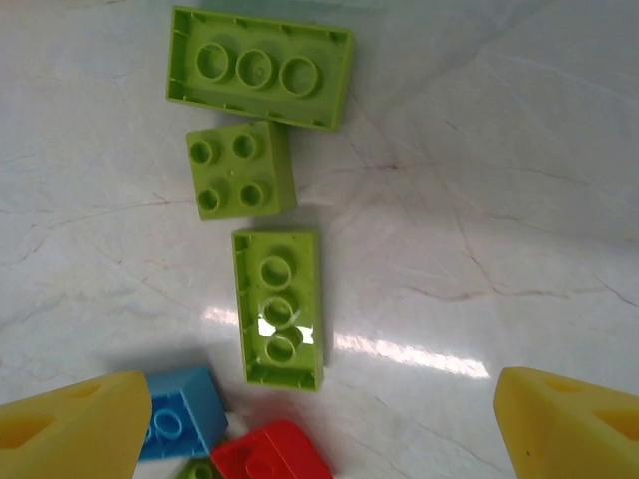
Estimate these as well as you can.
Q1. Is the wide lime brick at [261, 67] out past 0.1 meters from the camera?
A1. yes

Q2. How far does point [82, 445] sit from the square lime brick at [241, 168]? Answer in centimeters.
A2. It comes to 9.2 centimeters.

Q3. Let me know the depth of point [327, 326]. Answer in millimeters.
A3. That's 162 millimeters.

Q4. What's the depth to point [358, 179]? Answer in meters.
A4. I'd say 0.145 meters.

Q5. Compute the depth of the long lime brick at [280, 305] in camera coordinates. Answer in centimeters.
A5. Somewhere near 15.4 centimeters.

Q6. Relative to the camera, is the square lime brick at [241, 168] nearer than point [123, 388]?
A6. no

